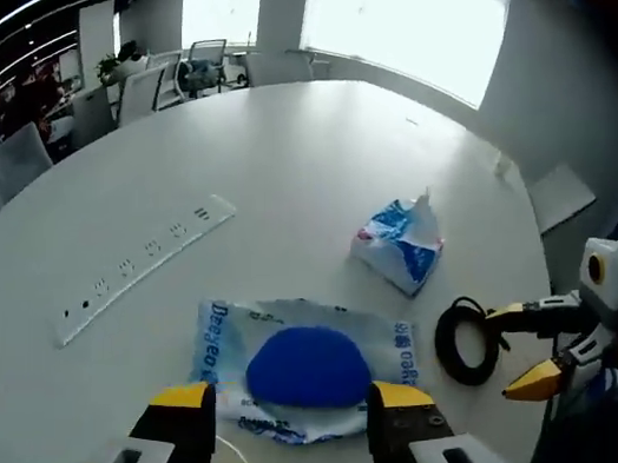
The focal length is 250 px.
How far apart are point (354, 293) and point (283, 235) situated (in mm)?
112

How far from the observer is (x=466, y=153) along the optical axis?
613 millimetres

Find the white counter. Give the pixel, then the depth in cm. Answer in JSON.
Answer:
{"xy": [291, 158], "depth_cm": 43.6}

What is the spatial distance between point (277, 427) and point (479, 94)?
6.932 ft

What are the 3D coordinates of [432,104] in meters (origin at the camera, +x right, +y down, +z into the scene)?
(0.956, -1.041, 1.616)

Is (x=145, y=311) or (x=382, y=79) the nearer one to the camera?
(x=145, y=311)

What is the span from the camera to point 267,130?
51.7 cm

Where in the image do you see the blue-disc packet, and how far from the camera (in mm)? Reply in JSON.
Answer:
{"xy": [301, 368], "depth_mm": 187}

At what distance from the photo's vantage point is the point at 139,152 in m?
0.451

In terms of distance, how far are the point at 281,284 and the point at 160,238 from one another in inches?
6.88

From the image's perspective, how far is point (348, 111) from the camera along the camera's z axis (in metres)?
0.658

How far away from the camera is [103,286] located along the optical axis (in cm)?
22.9

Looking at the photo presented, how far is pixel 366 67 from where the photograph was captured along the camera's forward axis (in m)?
1.836

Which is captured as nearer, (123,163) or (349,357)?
(349,357)

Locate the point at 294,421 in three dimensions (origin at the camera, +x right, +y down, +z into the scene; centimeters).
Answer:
(-1.2, 15.2, 15.9)

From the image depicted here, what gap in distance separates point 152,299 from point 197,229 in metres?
0.109

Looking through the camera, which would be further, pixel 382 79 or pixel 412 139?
pixel 382 79

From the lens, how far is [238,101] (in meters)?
0.663

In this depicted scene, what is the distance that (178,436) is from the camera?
0.052 metres
